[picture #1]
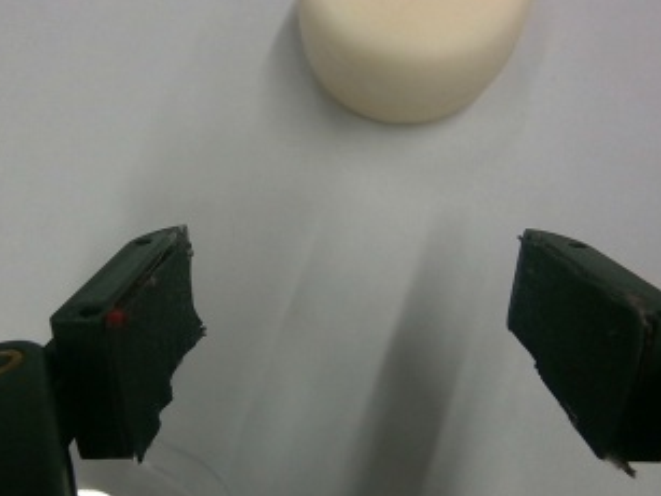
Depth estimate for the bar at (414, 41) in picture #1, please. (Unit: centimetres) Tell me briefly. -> 11.9 cm or so.
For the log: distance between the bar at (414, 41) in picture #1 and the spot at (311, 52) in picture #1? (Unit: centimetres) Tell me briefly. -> Roughly 3.2 cm.
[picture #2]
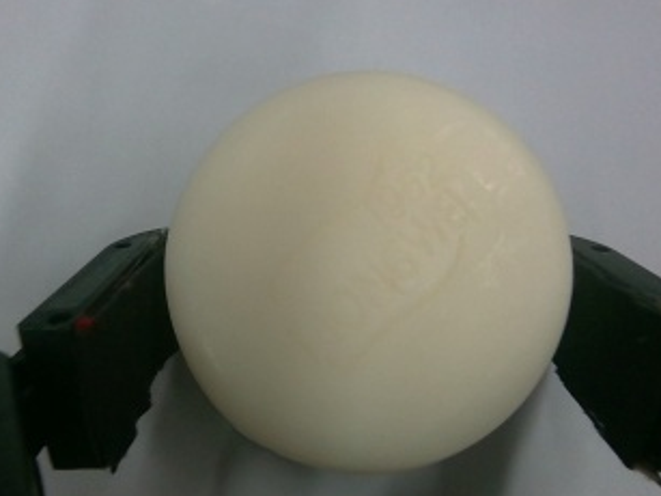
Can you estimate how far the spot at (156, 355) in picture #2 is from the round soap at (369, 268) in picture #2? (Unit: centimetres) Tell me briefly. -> approx 4.0 cm
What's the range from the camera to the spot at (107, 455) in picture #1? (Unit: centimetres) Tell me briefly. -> Approximately 6.9 cm.
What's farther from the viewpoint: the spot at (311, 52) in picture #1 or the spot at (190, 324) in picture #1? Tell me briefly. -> It's the spot at (311, 52) in picture #1.
